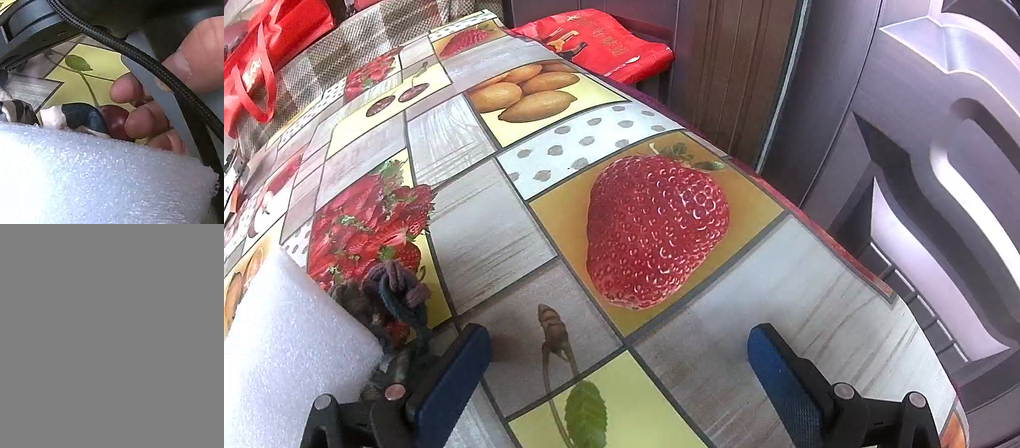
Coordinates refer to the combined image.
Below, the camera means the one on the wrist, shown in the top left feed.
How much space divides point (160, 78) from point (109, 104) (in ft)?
0.296

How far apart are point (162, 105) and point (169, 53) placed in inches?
1.18

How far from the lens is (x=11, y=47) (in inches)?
4.05

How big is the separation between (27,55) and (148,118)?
6.8 centimetres

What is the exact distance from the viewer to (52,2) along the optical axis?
81mm

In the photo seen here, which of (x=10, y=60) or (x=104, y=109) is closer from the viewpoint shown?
(x=10, y=60)

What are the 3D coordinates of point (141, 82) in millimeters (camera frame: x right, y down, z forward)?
(13, -14, 118)

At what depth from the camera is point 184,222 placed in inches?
2.76

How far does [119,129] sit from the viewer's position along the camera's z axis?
15.1 centimetres

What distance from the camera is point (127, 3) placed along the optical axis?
0.232ft

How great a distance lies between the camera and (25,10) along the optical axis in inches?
3.64

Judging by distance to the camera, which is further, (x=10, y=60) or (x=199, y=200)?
(x=10, y=60)

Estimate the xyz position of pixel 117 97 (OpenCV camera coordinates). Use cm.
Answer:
(0.3, -0.8, 13.4)

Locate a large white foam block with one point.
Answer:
(69,200)

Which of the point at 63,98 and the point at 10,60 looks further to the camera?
the point at 63,98

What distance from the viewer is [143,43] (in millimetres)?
92

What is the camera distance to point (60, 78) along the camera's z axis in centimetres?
19.0

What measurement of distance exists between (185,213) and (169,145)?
56 mm
